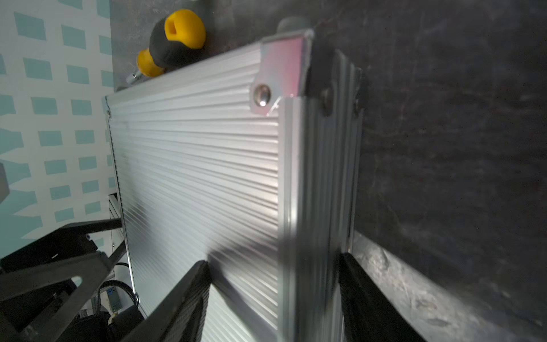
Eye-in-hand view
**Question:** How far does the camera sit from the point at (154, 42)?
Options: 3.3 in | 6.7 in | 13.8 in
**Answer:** 6.7 in

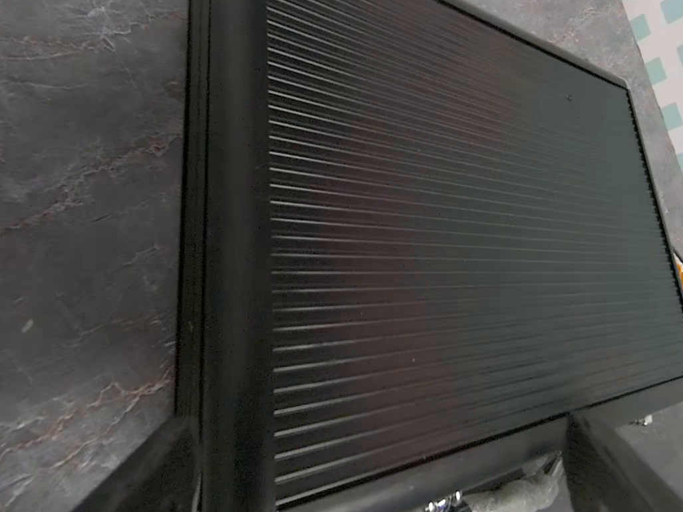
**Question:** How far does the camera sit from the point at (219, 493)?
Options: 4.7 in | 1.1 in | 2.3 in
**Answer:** 4.7 in

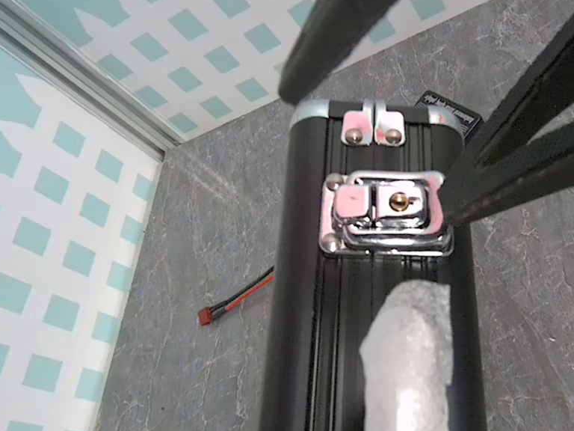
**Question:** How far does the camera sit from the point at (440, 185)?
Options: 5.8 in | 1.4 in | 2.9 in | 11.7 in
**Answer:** 5.8 in

